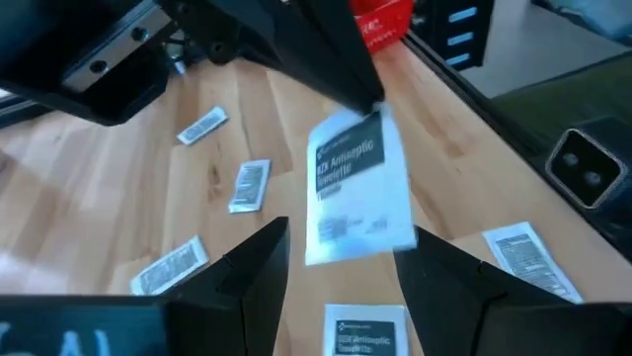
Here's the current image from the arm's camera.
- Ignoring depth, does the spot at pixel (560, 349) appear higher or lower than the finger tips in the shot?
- In the shot, the spot at pixel (560, 349) appears lower than the finger tips.
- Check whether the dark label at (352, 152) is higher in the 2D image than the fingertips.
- Yes.
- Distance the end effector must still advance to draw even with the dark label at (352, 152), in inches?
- Approx. 0.6in.
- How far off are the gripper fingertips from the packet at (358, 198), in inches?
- 0.6in away.
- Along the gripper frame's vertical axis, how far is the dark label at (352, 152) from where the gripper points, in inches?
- Move the gripper 1.0in up.
